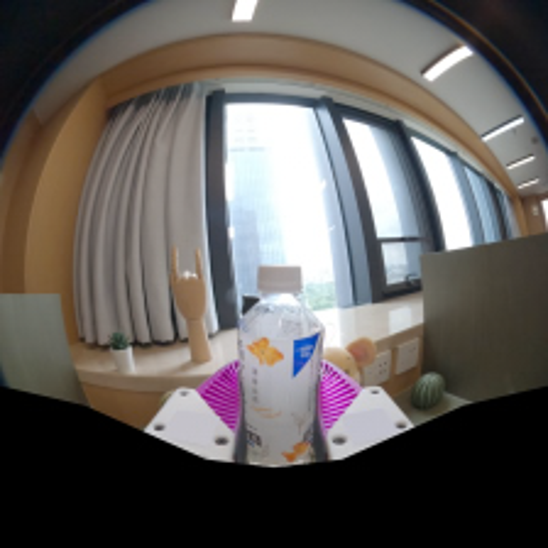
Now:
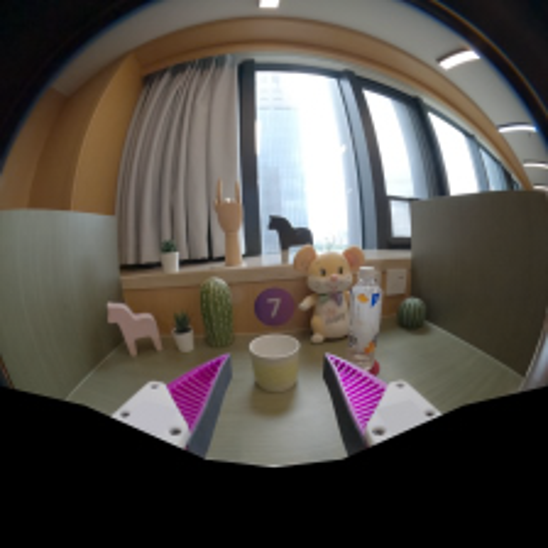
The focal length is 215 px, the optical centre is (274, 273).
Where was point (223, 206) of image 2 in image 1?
[181, 285]
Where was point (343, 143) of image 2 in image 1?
[323, 178]
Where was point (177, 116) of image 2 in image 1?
[134, 159]
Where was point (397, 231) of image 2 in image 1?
[391, 277]
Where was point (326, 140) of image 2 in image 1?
[305, 180]
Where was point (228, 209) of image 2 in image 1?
[188, 288]
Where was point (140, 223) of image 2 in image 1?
[94, 296]
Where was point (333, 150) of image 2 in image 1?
[314, 191]
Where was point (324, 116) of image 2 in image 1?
[301, 152]
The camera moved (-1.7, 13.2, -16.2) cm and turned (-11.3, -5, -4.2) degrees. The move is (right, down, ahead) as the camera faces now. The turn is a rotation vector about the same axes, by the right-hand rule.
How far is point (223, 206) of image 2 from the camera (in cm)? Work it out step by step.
Same point in image 1: (181, 285)
Lens distortion: too large to triangulate
Depth by eye ~ 65.4 cm
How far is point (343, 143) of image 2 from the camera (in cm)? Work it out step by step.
Same point in image 1: (323, 178)
Lens distortion: too large to triangulate
Depth by eye ~ 119.1 cm
